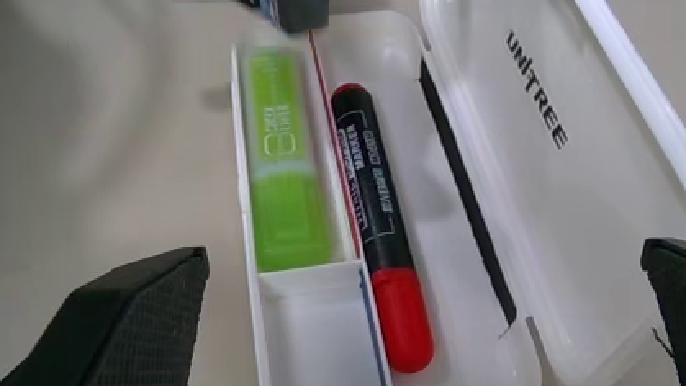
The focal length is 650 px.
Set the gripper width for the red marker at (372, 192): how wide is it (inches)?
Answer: 0.6
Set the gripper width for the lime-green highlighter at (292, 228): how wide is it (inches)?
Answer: 1.0
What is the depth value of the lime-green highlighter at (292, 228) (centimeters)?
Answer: 22.3
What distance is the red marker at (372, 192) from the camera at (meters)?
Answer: 0.231
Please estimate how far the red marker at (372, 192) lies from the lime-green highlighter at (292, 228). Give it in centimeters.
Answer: 3.1
